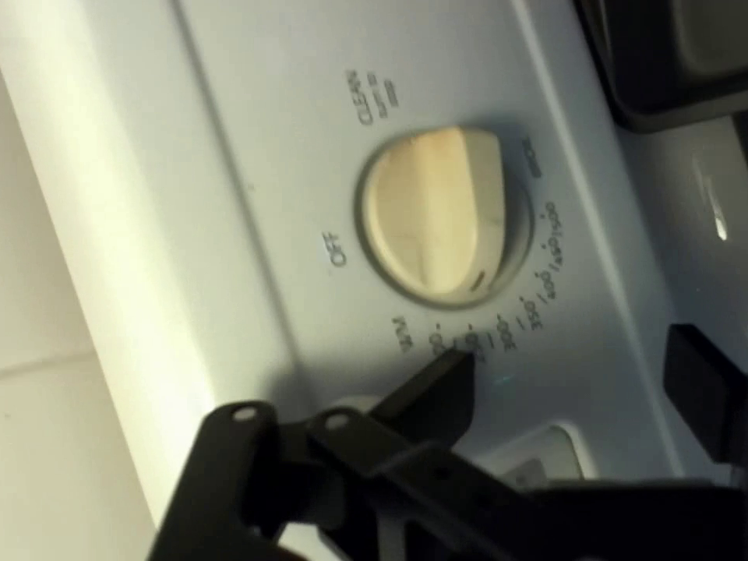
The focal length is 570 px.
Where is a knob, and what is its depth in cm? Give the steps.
Location: (434, 185)
Endpoints: (433, 131), (433, 301)
Apparent span = 301 − 131 = 170 px
Physical span ≈ 4.6 cm
Distance from the camera = focal length × physical span / apparent span = 570 × 4.6 / 170 = 15.4 cm
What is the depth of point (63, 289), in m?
0.188
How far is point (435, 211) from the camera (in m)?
0.150
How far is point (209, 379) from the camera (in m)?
0.132
